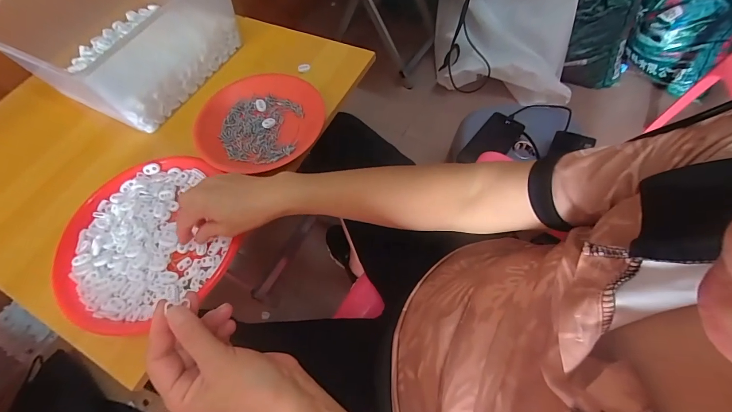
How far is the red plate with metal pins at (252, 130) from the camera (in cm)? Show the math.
Endpoints: (194, 124), (324, 123)
Physical size ≈ 20.7 cm
Size in the image = √((324 − 194)² + (124 − 123)²) = 130 px
Focal length ≈ 340 px
Depth = focal length × physical size ÷ size in the image = 340 × 20.7 ÷ 130 = 54.1 cm
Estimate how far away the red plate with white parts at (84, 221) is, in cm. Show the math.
Endpoints: (58, 246), (240, 246)
Physical size ≈ 23.7 cm
Size in the image = 240 − 58 = 182 px
Depth = focal length × physical size ÷ size in the image = 340 × 23.7 ÷ 182 = 44.3 cm
